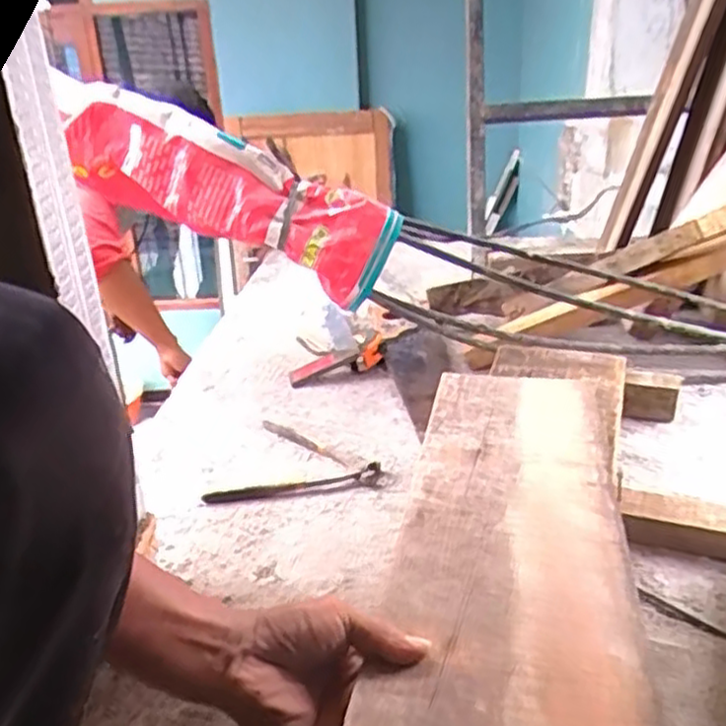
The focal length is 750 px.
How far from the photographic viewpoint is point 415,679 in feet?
1.551

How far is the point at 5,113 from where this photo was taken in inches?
20.03

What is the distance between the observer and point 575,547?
1.958ft

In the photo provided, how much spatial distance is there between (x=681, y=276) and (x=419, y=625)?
2.635ft

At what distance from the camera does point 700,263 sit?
1109mm

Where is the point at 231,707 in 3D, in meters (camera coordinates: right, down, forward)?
(-0.081, 0.213, 0.463)

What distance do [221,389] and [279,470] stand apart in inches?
11.03

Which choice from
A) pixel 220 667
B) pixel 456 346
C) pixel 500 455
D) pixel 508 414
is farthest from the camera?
pixel 456 346

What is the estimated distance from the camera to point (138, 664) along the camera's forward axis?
462 millimetres

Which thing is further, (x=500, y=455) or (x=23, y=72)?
(x=500, y=455)

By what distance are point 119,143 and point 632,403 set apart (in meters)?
0.851

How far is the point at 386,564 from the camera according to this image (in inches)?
32.22

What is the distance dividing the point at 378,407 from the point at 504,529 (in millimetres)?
507

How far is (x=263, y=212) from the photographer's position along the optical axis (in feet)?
3.716

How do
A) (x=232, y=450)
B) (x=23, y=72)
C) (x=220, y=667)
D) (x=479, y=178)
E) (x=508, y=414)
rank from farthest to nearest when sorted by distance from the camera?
(x=479, y=178), (x=232, y=450), (x=508, y=414), (x=23, y=72), (x=220, y=667)

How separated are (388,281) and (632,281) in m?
0.626

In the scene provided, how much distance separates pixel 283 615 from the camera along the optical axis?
19.20 inches

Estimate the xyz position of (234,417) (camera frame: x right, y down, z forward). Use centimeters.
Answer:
(-19.6, 8.4, 114.6)

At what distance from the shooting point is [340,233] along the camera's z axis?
113.8cm

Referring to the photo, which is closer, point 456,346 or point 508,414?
point 508,414

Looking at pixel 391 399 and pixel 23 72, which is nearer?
pixel 23 72

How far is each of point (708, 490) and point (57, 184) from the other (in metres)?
0.821

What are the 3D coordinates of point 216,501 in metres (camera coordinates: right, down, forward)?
(-0.179, 0.170, 0.920)
